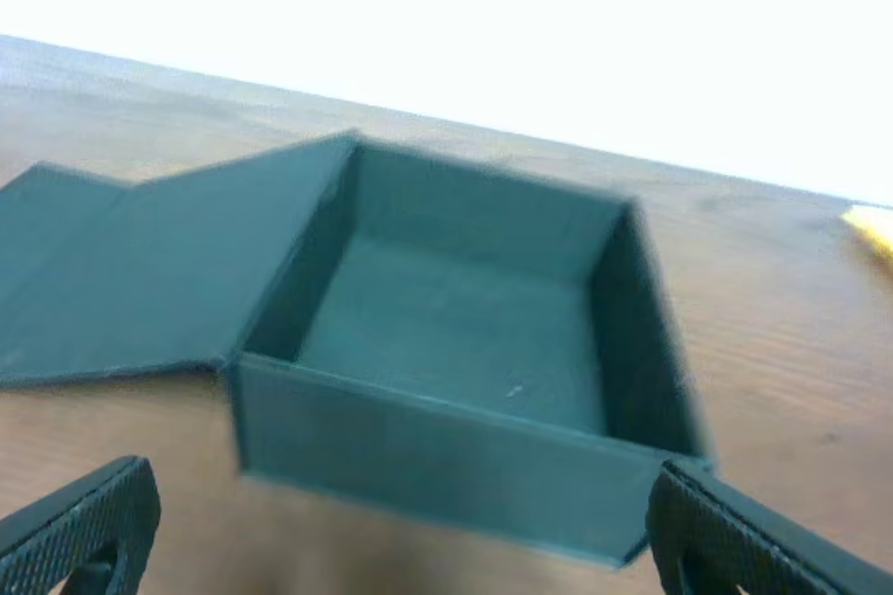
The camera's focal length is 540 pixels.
1. The dark teal matte cardboard box at (412, 295) — depth?
approx. 35.5cm
2. Tell me if the tool tip is pointed at the dark teal matte cardboard box at (412, 295) with no more than 4cm of miss.
nope
